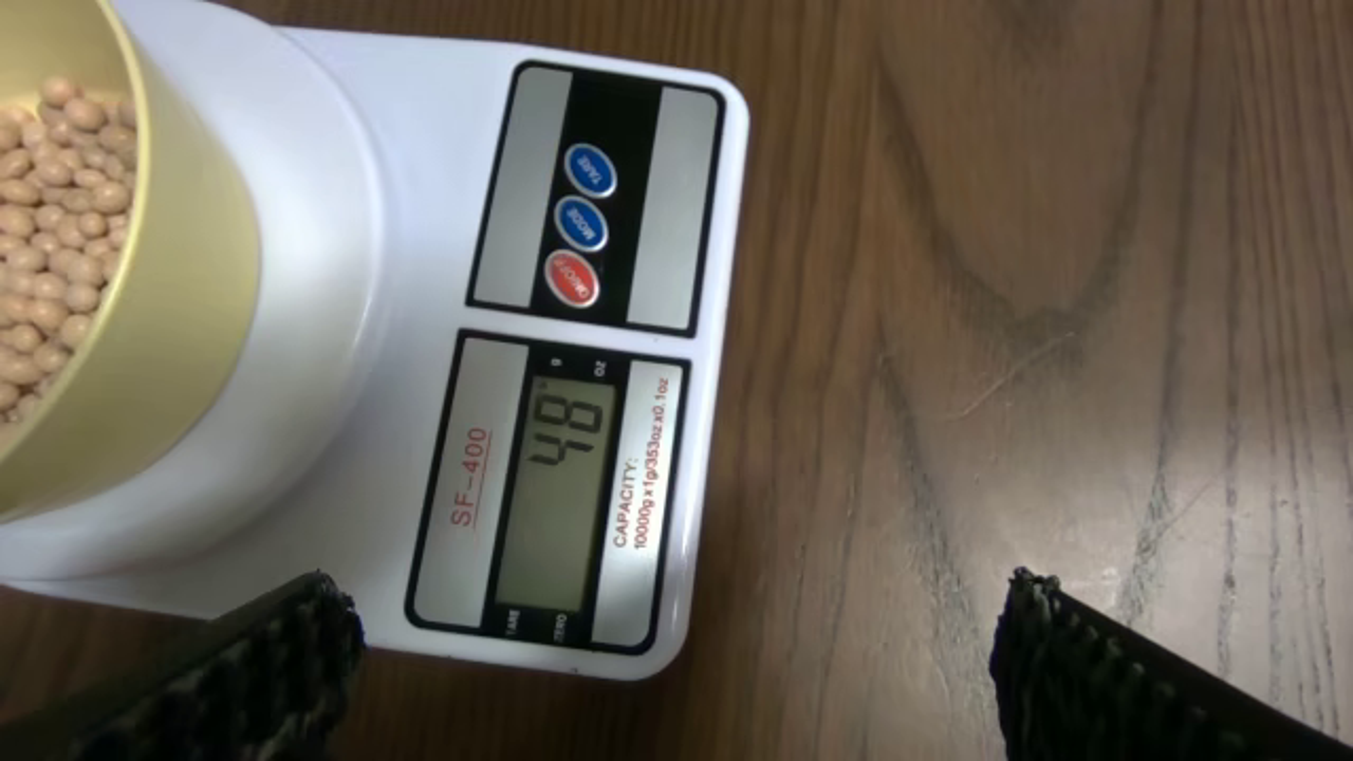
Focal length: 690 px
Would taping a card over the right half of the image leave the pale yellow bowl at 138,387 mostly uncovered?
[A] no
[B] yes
B

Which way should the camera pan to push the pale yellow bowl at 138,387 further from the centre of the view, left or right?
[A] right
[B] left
A

